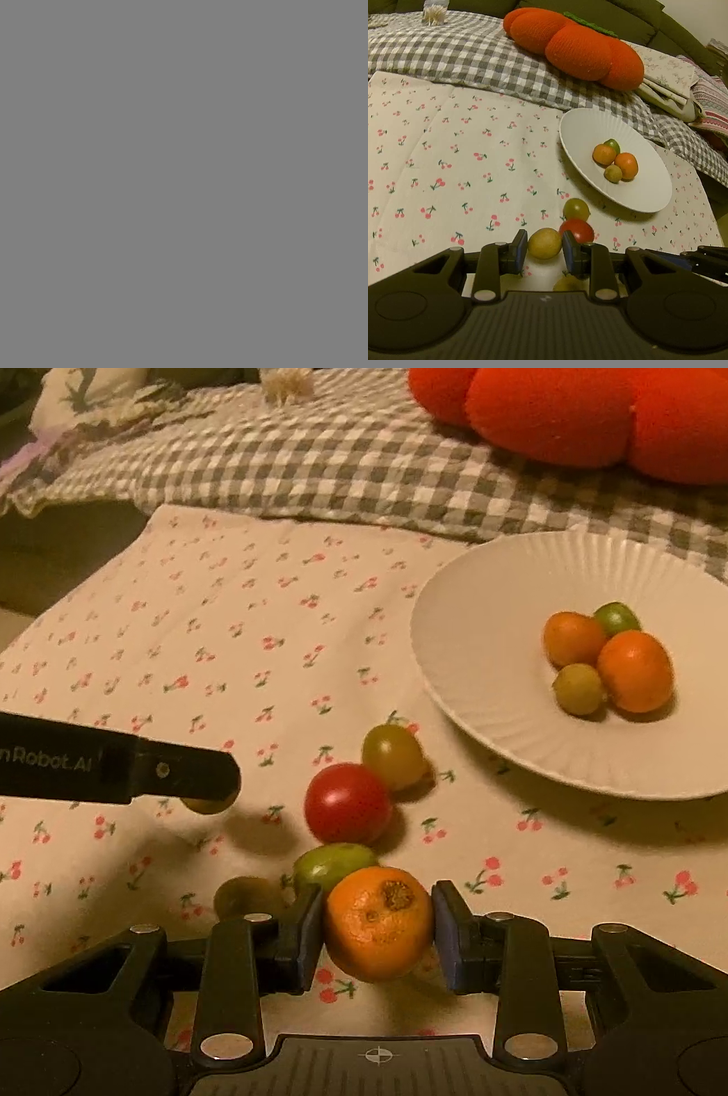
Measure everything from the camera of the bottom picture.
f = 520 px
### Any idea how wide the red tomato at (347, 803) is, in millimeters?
38 mm.

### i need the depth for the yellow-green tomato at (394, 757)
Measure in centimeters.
23.2 cm.

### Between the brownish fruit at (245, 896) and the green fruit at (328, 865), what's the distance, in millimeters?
37 mm.

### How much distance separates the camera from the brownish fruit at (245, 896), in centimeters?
19.8 cm.

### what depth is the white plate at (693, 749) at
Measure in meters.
0.212 m.

